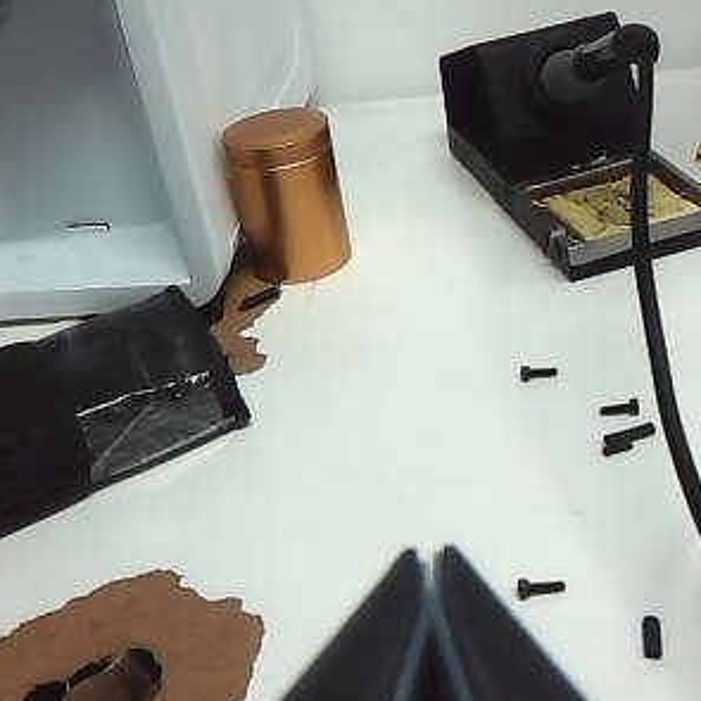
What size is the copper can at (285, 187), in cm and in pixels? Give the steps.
Actual size ≈ 7.5 cm
Endpoints: (271, 110), (302, 281)
Apparent size = √((302 - 271)² + (281 - 110)²) = 174 px
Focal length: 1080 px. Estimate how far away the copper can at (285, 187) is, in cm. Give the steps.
Depth = focal length × actual size / apparent size = 1080 × 7.5 / 174 = 46.6 cm
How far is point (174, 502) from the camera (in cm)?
36.0
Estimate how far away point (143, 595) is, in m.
0.327
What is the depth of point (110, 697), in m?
0.299
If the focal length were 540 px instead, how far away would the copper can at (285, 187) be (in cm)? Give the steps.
Depth = focal length × actual size / apparent size = 540 × 7.5 / 174 = 23.3 cm
